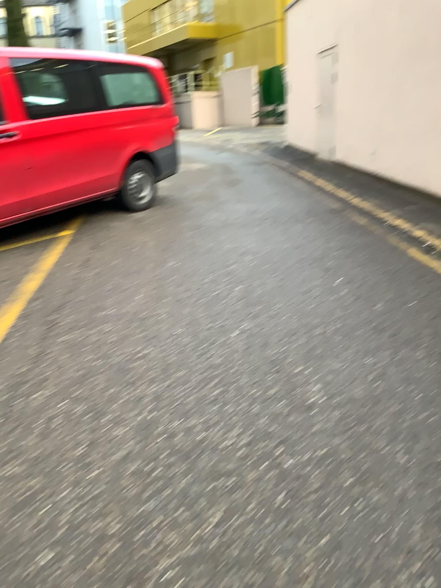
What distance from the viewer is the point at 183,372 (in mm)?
2592

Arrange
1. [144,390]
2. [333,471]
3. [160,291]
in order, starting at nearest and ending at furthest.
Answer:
1. [333,471]
2. [144,390]
3. [160,291]

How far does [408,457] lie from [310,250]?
2.97 metres

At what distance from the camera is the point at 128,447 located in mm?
2020

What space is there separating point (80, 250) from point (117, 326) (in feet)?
6.12

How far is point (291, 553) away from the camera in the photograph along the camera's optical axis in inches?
60.6

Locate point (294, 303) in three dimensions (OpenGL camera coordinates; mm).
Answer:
(529, -111, -3459)

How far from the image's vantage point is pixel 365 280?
389 cm

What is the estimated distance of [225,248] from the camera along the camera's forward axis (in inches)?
189

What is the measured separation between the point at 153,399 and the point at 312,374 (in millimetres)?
827

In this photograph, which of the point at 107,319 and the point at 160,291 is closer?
the point at 107,319

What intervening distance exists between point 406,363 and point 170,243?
298 centimetres

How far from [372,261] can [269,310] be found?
145cm

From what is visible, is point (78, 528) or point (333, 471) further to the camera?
point (333, 471)

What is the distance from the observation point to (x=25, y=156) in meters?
4.71

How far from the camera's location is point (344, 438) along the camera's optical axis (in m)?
2.05

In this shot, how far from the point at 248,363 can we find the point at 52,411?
1028 millimetres

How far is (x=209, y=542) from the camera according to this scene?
158 centimetres

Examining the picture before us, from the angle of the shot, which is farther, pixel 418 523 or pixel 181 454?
pixel 181 454

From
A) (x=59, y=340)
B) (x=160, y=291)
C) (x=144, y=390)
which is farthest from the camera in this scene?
(x=160, y=291)

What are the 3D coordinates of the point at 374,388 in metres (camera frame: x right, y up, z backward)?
(0.76, -0.49, -2.40)

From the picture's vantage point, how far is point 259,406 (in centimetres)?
228

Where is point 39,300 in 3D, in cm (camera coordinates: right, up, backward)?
(-131, -10, -354)
